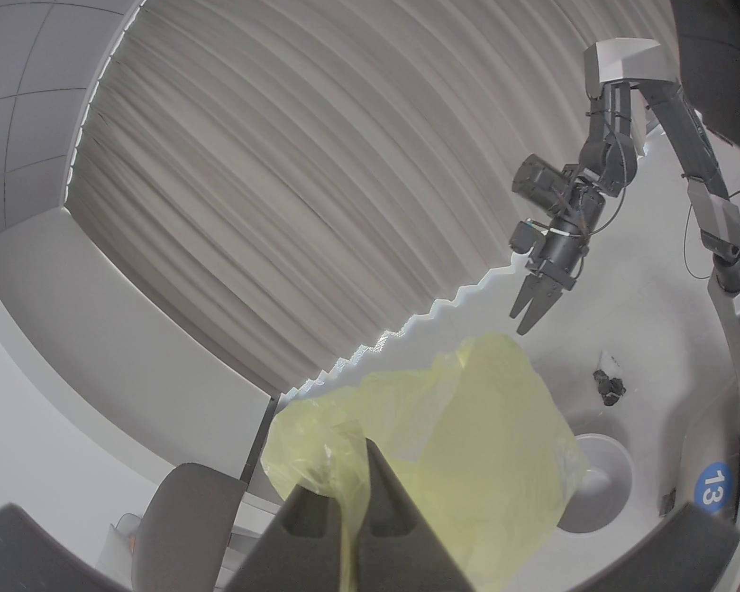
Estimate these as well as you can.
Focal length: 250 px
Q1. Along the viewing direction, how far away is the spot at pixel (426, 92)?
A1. I'd estimate 95.4 cm.

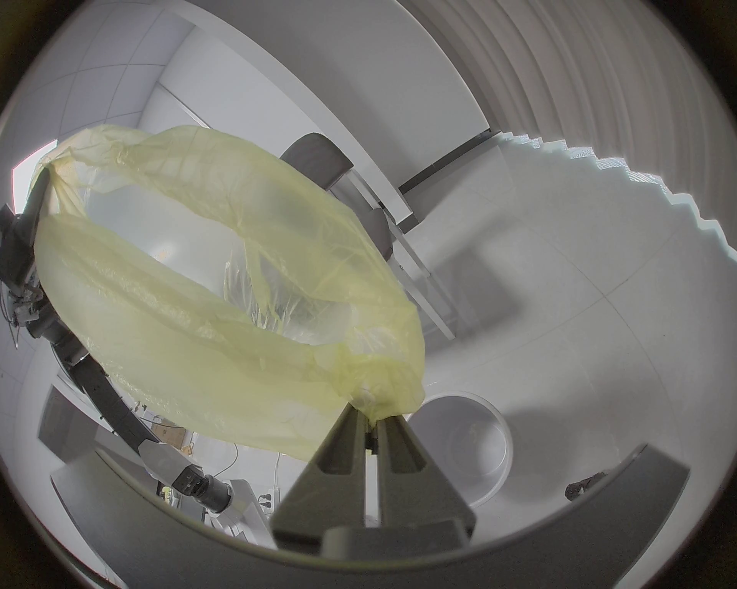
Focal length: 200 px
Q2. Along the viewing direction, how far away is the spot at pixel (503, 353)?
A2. I'd estimate 52.3 cm.

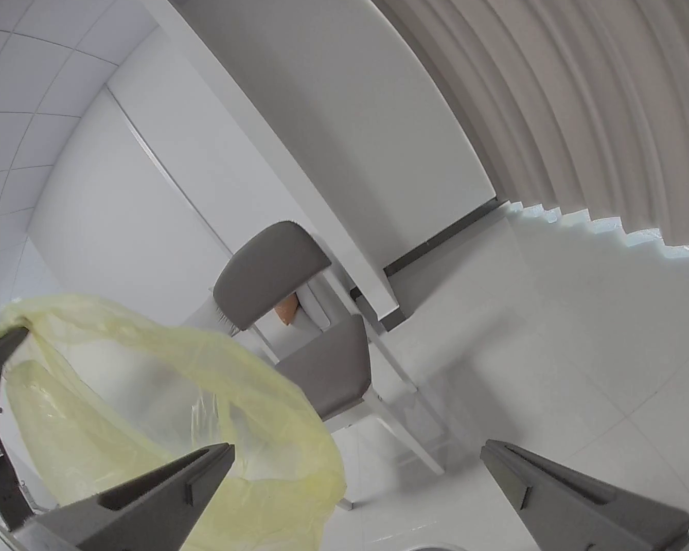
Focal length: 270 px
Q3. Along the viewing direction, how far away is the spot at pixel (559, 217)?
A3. I'd estimate 129.6 cm.

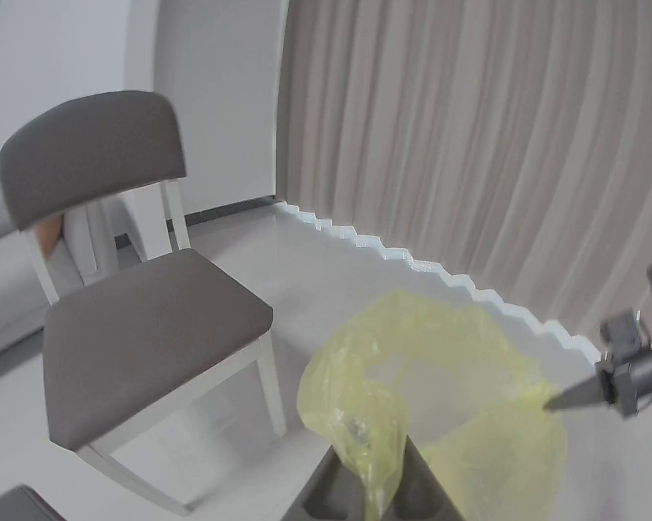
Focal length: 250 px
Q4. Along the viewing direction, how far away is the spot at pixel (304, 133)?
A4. I'd estimate 180.8 cm.

